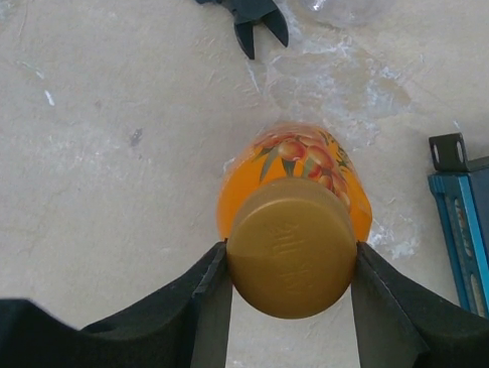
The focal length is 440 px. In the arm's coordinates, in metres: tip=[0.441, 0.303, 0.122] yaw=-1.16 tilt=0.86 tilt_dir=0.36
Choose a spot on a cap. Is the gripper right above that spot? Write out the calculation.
Cap: at (290, 244)
Spot straight below the gripper: (292, 257)
Error right in the image ~ -0.001 m
Error up in the image ~ 0.007 m
Image right, in the arm's axes = (cos(yaw), sin(yaw)) = (cos(-1.16), sin(-1.16)) = (0.399, -0.917)
Image up, in the arm's axes = (-sin(yaw), cos(yaw)) = (0.917, 0.399)
Move = error right * image right + error up * image up = -0.001 * (0.399, -0.917) + 0.007 * (0.917, 0.399) = (0.006, 0.004) m
Goal = tip + move = (0.441, 0.303) + (0.006, 0.004) = (0.447, 0.307) m
Distance to move = sqrt(0.006**2 + 0.004**2) = 0.007 m
Lined up (within 0.02 m)? 0.007 < 0.02, so yes
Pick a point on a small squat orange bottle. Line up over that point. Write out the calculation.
Small squat orange bottle: at (293, 202)
Spot straight below the gripper: (292, 257)
Error right in the image ~ -0.001 m
Error up in the image ~ 0.019 m
Image right, in the arm's axes = (cos(yaw), sin(yaw)) = (cos(-1.16), sin(-1.16)) = (0.399, -0.917)
Image up, in the arm's axes = (-sin(yaw), cos(yaw)) = (0.917, 0.399)
Move = error right * image right + error up * image up = -0.001 * (0.399, -0.917) + 0.019 * (0.917, 0.399) = (0.017, 0.008) m
Goal = tip + move = (0.441, 0.303) + (0.017, 0.008) = (0.458, 0.311) m
Distance to move = sqrt(0.017**2 + 0.008**2) = 0.019 m
Lined up before the move (within 0.02 m)? 0.019 < 0.02, so yes
